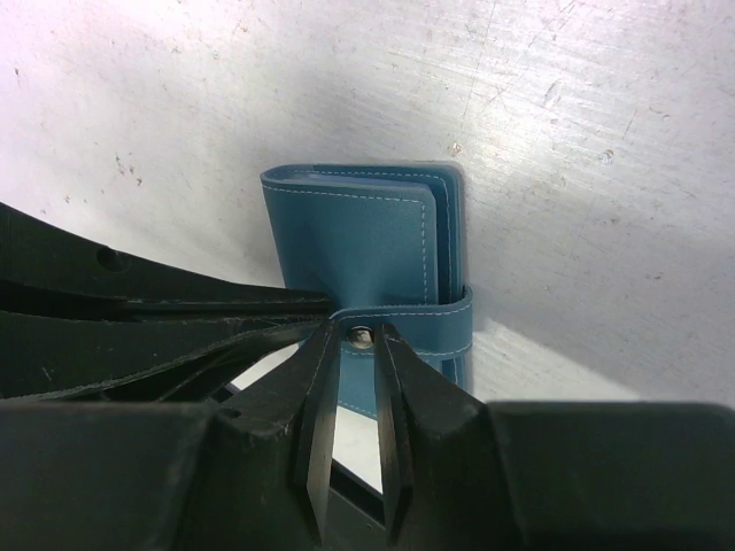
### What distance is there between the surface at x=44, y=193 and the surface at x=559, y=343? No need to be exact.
Measured in 3D, the distance from the surface at x=44, y=193 to the surface at x=559, y=343 is 355 mm.

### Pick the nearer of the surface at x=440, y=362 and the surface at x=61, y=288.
Comparing the surface at x=440, y=362 with the surface at x=61, y=288, the nearer to the camera is the surface at x=61, y=288.

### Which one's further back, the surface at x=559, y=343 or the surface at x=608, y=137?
Measured from the camera, the farther of the surface at x=559, y=343 and the surface at x=608, y=137 is the surface at x=559, y=343.

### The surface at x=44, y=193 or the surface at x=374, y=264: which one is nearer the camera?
Between the surface at x=44, y=193 and the surface at x=374, y=264, the one more in the foreground is the surface at x=374, y=264.

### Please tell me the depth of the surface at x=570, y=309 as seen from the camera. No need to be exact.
As far as I can tell, the surface at x=570, y=309 is 141 mm from the camera.

